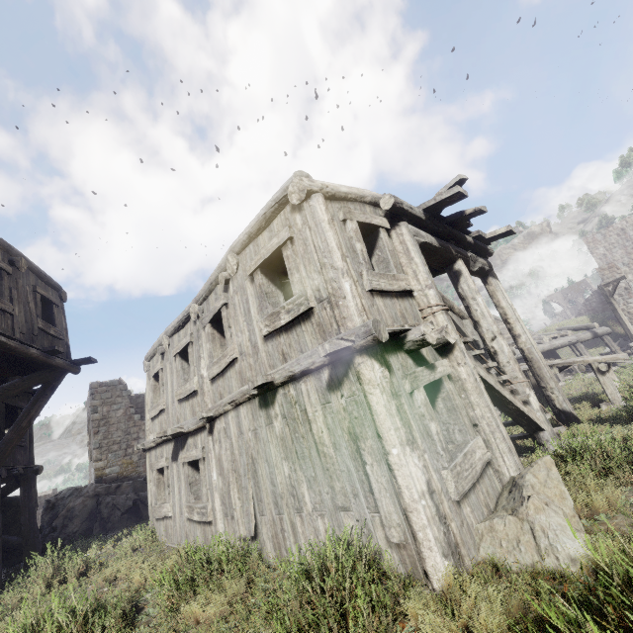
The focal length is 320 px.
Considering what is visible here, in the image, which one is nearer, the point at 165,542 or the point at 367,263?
the point at 367,263

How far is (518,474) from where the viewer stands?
416 centimetres

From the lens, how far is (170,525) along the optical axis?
26.9 feet

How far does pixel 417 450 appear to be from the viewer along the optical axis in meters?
3.59

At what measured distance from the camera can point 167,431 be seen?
25.3 feet

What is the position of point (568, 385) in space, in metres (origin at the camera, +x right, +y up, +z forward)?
(13.15, -3.59, 16.53)

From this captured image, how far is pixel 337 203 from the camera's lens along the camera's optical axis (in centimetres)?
530

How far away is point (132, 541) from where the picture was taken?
9.26 m

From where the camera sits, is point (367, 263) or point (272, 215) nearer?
point (367, 263)

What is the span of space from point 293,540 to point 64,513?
47.6ft

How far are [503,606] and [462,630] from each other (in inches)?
15.3

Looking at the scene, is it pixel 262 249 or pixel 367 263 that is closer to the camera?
pixel 367 263

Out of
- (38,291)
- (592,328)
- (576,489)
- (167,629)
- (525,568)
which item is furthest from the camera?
(592,328)

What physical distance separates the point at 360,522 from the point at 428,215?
229 inches

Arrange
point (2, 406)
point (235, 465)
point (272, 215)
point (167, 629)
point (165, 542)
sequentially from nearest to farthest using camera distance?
point (167, 629), point (272, 215), point (235, 465), point (165, 542), point (2, 406)

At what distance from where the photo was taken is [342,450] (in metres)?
4.09

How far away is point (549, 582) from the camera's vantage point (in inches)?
112

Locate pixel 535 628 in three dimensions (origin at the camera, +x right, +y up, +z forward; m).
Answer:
(1.60, -2.28, 2.31)

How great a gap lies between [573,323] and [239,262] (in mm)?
36817

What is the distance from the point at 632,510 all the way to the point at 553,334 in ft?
64.3

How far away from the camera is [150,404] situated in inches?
394

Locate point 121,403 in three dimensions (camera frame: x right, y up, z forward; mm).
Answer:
(-12845, -5691, 20812)

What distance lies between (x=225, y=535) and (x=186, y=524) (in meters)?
2.72
